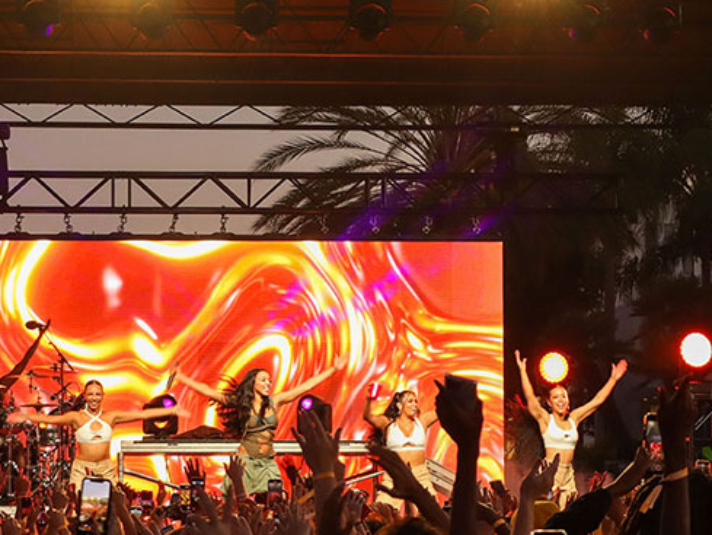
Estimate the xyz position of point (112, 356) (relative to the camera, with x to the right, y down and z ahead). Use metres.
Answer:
(-2.87, 1.05, 22.92)

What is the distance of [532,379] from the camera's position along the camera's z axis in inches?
962

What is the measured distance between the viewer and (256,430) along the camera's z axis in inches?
752

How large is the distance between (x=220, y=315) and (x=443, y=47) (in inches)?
247

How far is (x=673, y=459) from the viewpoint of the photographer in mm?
4614

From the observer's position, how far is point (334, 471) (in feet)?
17.3

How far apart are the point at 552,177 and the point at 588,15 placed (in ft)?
31.2

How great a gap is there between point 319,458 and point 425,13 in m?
12.9

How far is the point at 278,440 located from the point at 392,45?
17.2ft

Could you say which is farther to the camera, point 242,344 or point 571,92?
point 242,344

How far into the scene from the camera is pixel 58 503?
24.7ft

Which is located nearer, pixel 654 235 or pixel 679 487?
pixel 679 487

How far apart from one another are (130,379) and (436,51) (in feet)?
22.3

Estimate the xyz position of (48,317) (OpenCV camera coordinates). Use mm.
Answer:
(-3595, 579, 22722)

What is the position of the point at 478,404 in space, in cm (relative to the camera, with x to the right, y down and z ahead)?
(27, 31, 437)

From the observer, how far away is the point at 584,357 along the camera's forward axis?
3249 centimetres

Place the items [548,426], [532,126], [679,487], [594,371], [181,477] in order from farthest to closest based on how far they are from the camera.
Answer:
1. [594,371]
2. [532,126]
3. [181,477]
4. [548,426]
5. [679,487]

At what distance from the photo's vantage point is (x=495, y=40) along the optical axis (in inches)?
705

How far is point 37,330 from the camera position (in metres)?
22.1

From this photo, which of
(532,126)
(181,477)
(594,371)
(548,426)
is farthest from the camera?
(594,371)

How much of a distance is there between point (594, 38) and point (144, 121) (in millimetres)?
8916

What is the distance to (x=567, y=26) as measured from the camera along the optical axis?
1610 cm

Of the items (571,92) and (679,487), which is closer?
(679,487)
